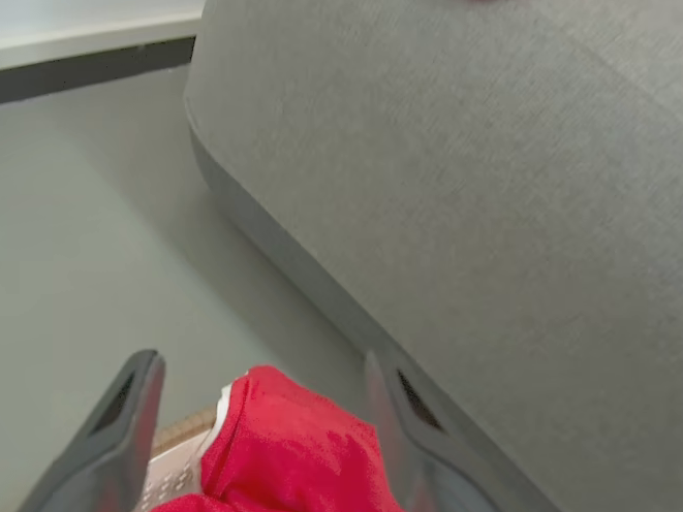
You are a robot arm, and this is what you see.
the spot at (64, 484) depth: 6.2 centimetres
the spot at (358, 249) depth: 39.3 centimetres
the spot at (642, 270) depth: 29.9 centimetres
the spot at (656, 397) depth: 31.1 centimetres
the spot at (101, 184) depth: 51.7 centimetres
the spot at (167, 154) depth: 59.0 centimetres
